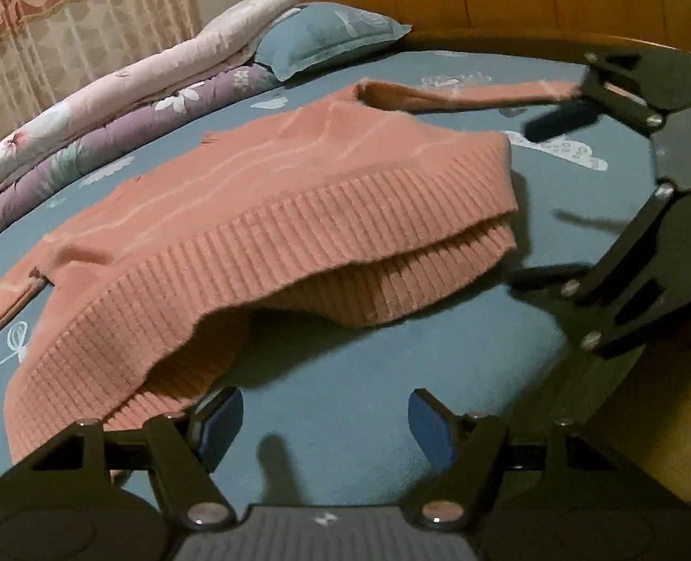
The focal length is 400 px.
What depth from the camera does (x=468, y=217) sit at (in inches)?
7.91

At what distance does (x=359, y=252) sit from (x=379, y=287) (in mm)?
23

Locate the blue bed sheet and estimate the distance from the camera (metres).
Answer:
[383, 368], 0.179 metres

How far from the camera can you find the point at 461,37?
859 mm

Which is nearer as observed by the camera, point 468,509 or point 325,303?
point 468,509

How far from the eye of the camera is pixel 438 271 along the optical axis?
0.201 metres

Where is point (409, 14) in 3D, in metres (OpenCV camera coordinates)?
(0.195, -0.774, 0.963)

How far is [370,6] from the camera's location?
1.058 meters

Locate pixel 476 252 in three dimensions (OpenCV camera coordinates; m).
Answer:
(0.070, -0.016, 0.205)

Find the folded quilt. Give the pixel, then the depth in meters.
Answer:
[78, 121], 0.774 meters

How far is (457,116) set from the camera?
445mm

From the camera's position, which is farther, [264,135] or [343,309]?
[264,135]

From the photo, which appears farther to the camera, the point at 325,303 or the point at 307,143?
the point at 307,143

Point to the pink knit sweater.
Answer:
[244, 197]

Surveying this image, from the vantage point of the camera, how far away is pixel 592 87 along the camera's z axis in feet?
0.559

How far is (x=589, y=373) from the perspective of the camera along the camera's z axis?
0.510ft

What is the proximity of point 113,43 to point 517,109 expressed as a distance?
2.446m

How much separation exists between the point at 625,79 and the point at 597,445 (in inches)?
7.42

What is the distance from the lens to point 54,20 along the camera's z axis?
1.501 metres

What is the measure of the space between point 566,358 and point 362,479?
10.6cm
